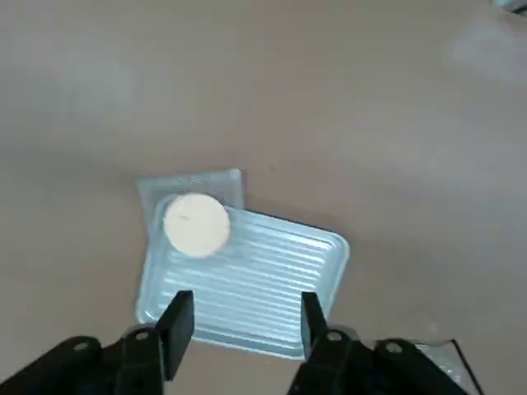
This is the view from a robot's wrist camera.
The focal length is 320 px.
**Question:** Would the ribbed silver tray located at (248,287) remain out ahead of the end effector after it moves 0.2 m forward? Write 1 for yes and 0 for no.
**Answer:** 1

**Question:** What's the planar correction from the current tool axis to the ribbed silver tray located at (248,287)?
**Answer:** left by 0.020 m, then down by 0.105 m

